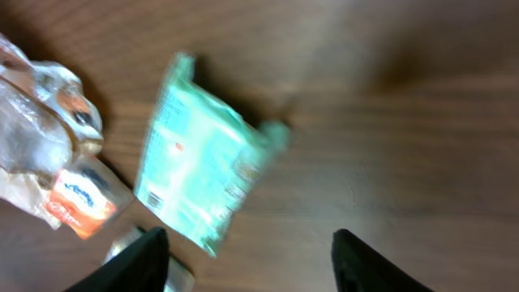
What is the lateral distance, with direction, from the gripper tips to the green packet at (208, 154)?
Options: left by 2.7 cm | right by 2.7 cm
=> left by 2.7 cm
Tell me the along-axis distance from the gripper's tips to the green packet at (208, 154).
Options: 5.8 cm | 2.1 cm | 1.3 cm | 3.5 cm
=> 5.8 cm
